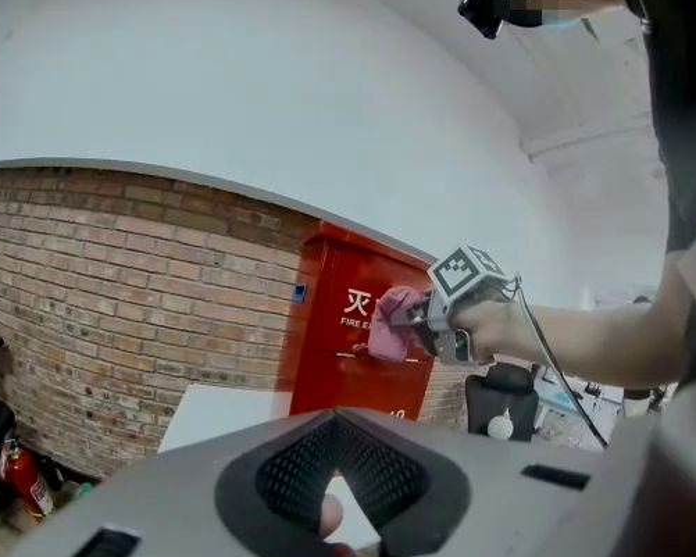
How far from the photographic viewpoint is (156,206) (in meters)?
0.555

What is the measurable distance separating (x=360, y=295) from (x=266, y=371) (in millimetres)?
557

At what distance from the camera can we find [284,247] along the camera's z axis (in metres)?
0.752

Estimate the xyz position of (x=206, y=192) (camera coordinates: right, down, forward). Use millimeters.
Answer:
(-487, -316, 632)

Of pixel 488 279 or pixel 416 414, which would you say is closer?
pixel 488 279

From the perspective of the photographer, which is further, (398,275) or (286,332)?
(286,332)

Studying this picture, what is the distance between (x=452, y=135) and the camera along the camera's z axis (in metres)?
0.983

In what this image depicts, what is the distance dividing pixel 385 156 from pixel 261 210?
1.699 ft

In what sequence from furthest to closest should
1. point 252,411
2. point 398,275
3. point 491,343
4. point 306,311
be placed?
point 252,411 > point 398,275 > point 306,311 > point 491,343

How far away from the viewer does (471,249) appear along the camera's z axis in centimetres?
26.6

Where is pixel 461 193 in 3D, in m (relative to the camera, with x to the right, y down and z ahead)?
(0.577, -0.440, 0.991)

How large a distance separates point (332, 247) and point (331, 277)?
0.051 m

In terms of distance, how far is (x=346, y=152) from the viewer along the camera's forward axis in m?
0.713

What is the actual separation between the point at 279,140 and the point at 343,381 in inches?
28.26

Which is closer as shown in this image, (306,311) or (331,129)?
(306,311)

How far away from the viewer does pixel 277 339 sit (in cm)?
72.8

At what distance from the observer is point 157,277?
0.557 m

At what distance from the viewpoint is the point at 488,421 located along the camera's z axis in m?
0.918

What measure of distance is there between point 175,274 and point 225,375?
402 millimetres

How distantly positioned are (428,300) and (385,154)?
0.715 meters

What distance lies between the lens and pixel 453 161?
0.972 metres

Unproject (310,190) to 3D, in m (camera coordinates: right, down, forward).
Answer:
(-0.118, -0.285, 0.657)

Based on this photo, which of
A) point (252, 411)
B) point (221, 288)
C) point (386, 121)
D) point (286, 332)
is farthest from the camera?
point (386, 121)
